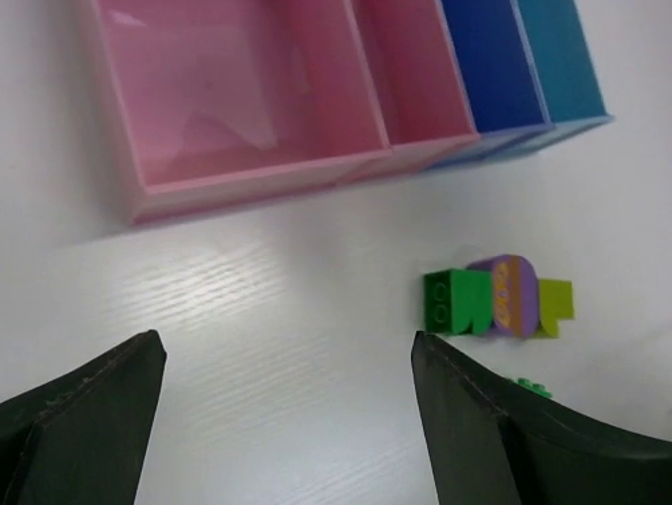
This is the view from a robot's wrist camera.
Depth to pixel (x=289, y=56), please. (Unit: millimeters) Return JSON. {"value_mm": 380}
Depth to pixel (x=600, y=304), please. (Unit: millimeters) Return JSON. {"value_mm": 497}
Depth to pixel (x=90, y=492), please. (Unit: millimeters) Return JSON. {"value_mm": 96}
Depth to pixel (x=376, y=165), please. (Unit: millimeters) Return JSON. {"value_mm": 348}
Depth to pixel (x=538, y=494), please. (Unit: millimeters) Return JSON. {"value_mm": 69}
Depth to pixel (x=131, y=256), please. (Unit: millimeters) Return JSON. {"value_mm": 307}
